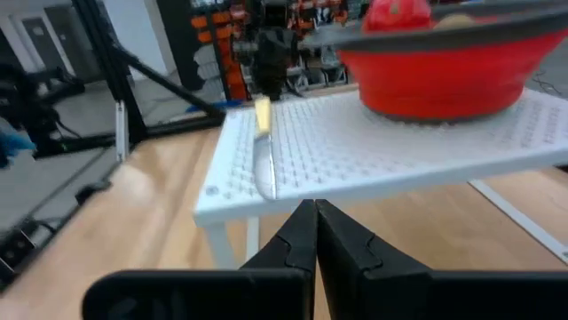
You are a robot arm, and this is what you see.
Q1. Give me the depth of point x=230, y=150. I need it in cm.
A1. 26.8 centimeters

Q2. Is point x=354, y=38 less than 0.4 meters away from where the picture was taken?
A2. Yes

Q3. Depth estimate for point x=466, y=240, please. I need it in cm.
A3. 30.3 centimeters

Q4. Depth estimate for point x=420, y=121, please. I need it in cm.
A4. 24.5 centimeters

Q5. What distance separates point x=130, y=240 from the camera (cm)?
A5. 39.2 centimeters

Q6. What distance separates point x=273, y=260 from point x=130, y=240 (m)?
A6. 0.401 meters

